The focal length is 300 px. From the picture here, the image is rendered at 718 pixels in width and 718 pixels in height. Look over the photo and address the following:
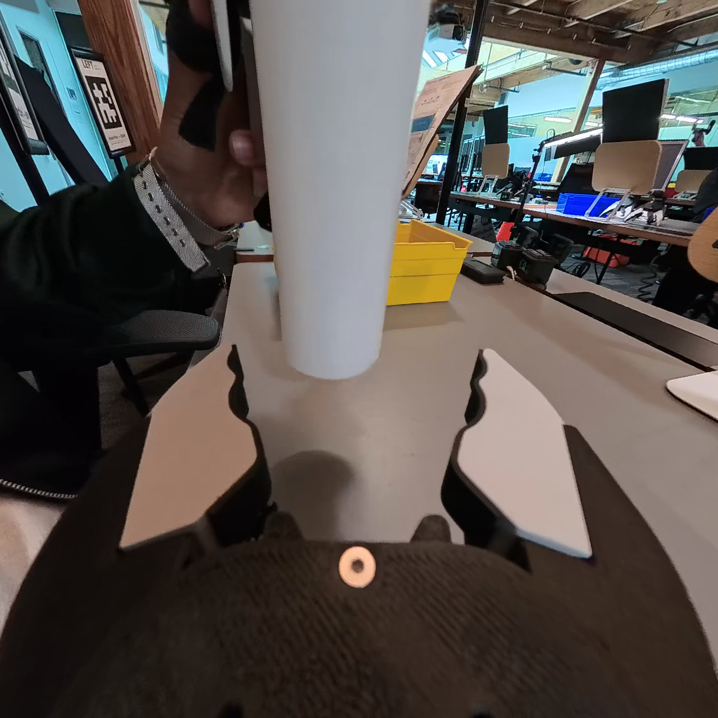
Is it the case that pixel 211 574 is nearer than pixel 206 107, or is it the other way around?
pixel 211 574

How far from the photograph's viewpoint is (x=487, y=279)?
24.17 inches

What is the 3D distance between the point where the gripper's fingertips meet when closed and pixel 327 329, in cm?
2.4

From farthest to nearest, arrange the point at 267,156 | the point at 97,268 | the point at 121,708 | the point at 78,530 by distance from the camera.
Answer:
the point at 97,268 → the point at 267,156 → the point at 78,530 → the point at 121,708

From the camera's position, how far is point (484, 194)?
2.746 meters

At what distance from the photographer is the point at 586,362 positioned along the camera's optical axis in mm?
382

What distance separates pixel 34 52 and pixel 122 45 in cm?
445.9

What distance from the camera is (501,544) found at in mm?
63

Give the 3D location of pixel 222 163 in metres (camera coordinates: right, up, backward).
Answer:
(-0.089, 0.127, -0.196)

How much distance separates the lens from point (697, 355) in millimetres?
411

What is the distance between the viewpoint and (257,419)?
10.63 inches

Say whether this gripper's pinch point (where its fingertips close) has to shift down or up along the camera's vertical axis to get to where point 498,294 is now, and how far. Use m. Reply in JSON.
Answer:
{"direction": "up", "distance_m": 0.116}

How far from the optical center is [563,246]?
61.8 cm

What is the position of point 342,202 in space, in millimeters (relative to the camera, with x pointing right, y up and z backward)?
(-7, 67, -128)

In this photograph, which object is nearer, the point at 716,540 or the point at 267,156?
the point at 267,156

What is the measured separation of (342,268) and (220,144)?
0.419 feet

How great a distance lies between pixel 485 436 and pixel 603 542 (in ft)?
0.099

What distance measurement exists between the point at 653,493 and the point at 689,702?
0.859 feet

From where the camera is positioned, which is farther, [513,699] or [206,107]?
[206,107]

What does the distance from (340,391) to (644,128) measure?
2055mm

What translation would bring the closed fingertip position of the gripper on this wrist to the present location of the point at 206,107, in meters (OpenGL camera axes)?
(-0.074, 0.115, -0.001)

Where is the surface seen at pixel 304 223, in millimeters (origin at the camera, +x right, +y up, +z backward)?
(-25, 61, -135)

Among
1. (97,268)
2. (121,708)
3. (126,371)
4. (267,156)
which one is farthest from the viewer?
(126,371)

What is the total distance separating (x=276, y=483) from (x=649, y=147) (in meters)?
2.141

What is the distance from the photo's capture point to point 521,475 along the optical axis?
0.233ft

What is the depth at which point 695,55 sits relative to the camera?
491.9cm

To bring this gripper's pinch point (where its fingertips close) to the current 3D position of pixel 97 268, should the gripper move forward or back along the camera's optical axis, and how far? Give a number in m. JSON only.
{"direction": "forward", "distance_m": 0.083}
